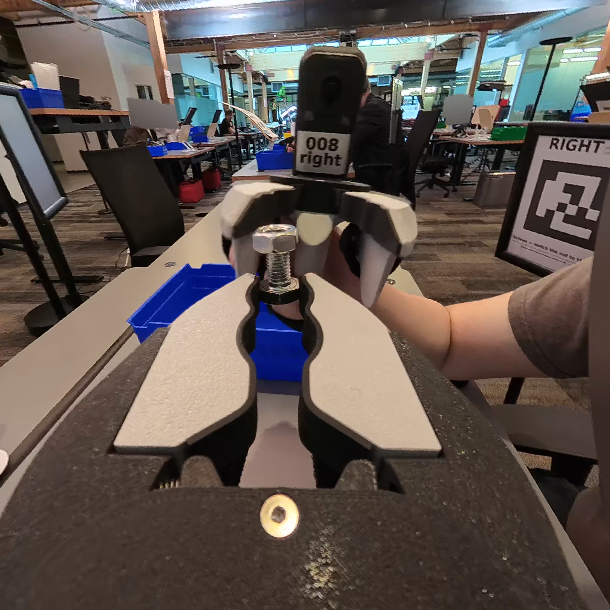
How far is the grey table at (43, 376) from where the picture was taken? 0.471 meters
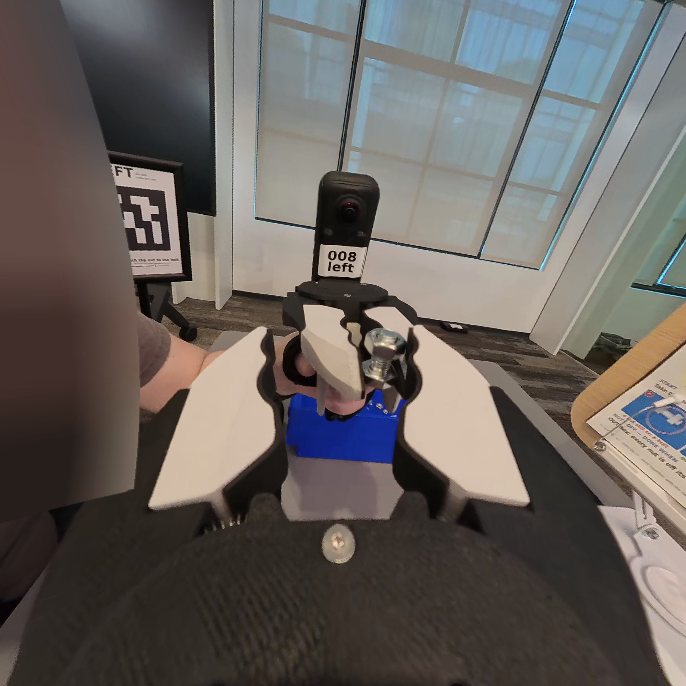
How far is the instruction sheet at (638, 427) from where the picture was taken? 0.329 meters
